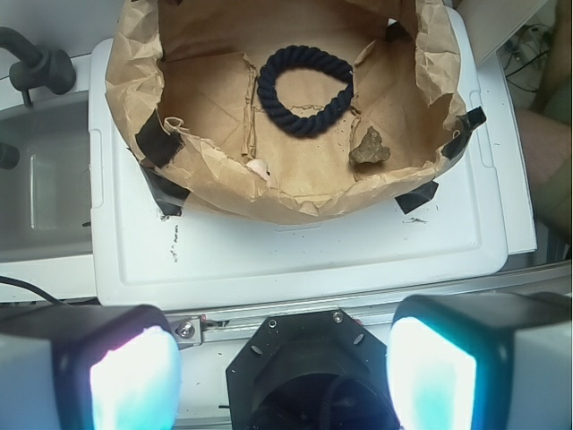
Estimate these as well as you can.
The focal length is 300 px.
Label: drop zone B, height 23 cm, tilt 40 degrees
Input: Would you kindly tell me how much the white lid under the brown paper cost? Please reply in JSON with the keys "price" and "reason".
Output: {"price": null, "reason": "I'm sorry, but the price can't be told from the photo."}
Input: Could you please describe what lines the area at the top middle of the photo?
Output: It is lined with crumpled brown paper, held in place with pieces of black tape.
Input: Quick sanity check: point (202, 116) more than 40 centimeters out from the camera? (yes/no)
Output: no
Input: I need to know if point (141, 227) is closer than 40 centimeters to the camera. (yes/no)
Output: yes
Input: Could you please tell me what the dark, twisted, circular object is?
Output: It is a ring made of thick, twisted rope.
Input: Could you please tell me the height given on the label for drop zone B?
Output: The height is 23 cm.
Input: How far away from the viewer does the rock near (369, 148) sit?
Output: Looks like 25.9 centimeters.
